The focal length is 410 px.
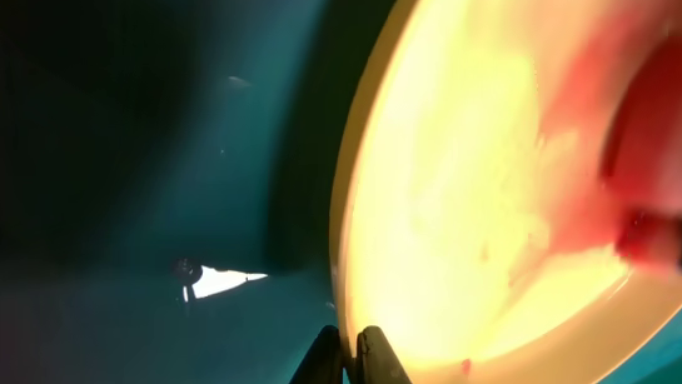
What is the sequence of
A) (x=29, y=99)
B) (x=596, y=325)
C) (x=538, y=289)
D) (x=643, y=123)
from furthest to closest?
(x=596, y=325) → (x=538, y=289) → (x=643, y=123) → (x=29, y=99)

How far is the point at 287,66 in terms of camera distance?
0.268 feet

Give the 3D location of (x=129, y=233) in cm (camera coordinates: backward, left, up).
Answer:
(-8.6, 4.4, -0.9)

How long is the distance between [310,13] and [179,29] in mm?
25

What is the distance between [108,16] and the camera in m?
0.071

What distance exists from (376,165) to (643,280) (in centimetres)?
15.3

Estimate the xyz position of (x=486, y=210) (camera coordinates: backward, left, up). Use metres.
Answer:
(-0.115, -0.042, -0.005)

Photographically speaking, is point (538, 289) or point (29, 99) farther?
point (538, 289)

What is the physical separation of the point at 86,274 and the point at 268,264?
38mm

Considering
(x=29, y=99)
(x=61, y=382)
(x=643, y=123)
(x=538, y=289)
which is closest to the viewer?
(x=29, y=99)

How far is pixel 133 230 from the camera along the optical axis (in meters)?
0.086

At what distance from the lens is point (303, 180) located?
9.5 centimetres

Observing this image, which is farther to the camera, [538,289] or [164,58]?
[538,289]

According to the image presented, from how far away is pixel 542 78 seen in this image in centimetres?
10.5

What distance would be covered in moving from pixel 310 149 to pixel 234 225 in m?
0.024

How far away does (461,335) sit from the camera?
0.133m

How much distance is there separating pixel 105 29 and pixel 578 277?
164mm

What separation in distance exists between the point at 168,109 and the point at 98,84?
12 millimetres

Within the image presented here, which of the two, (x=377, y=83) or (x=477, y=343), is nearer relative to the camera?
(x=377, y=83)

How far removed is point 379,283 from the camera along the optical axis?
10.6cm

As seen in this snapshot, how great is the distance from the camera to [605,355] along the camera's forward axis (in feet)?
0.550

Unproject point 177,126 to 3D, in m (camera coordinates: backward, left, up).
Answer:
(-0.082, 0.033, 0.013)

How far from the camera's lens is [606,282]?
0.161m
